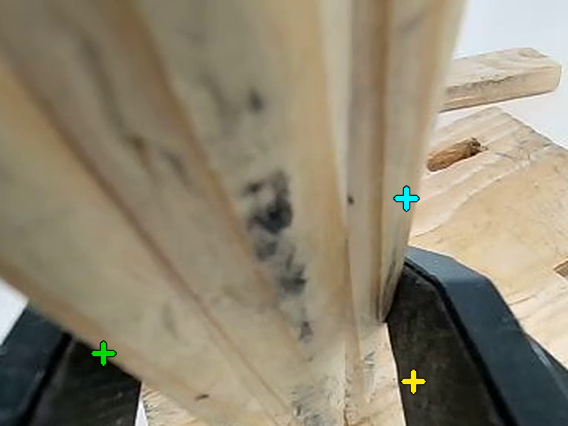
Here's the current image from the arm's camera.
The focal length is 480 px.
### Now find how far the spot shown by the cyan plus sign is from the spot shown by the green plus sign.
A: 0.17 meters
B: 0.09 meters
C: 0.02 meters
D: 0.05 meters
D: 0.05 meters

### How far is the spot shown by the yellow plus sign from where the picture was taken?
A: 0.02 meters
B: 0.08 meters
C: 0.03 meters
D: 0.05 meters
B: 0.08 meters

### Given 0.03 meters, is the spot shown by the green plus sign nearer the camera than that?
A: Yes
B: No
B: No

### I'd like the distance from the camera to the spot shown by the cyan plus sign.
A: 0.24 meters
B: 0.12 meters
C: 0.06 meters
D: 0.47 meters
C: 0.06 meters

